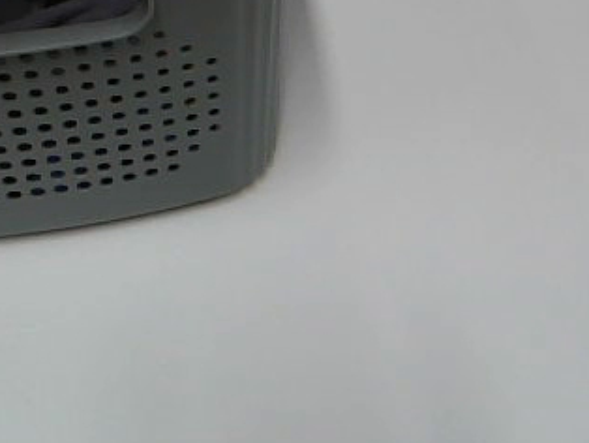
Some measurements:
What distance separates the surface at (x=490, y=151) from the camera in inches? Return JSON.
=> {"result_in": 19.2}
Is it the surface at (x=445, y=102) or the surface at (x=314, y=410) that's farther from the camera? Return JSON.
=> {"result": "surface at (x=445, y=102)"}
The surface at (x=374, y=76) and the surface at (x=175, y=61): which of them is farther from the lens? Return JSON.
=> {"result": "surface at (x=374, y=76)"}
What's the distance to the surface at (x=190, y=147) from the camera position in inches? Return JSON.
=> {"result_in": 16.5}
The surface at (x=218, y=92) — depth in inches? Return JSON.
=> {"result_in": 15.5}
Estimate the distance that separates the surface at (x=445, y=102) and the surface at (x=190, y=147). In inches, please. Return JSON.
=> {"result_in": 6.3}
